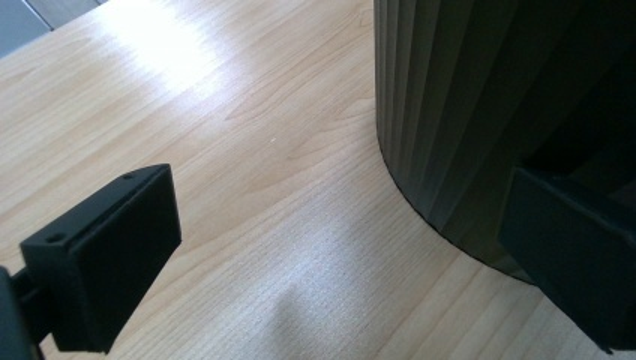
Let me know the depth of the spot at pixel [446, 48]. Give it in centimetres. 8.9 cm.
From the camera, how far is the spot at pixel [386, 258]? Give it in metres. Estimated at 0.162 m.
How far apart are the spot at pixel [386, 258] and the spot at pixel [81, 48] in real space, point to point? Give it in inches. It comes to 12.0 in.
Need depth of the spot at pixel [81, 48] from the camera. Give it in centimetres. The depth is 27.7 cm.
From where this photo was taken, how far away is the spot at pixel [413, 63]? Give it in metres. Looks like 0.108 m.
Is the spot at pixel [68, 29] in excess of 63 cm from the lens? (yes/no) no
